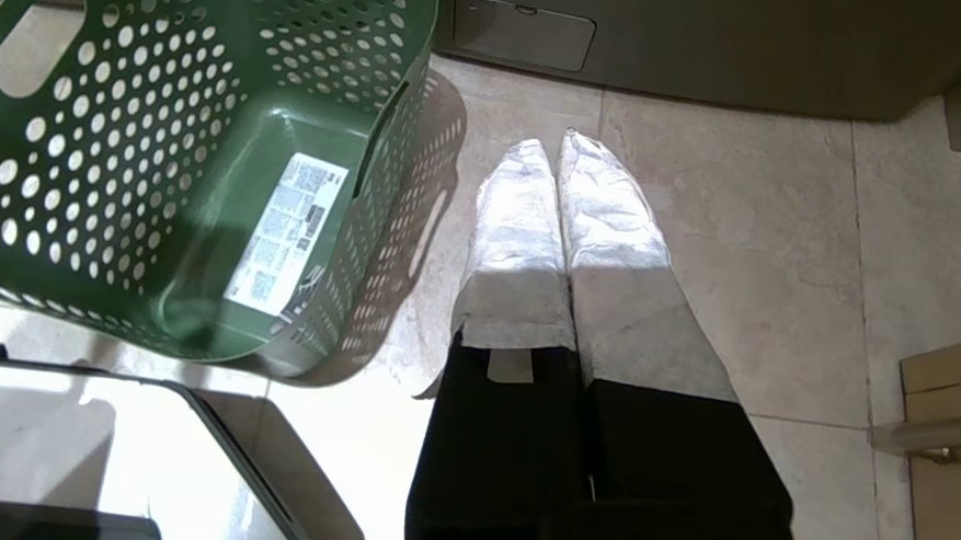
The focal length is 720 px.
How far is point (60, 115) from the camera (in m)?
0.59
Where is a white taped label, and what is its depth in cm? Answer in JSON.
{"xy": [285, 237], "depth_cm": 83.5}
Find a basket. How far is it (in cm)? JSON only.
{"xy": [172, 190], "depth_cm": 77.6}
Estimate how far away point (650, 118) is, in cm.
93.5
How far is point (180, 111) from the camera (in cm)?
75.3
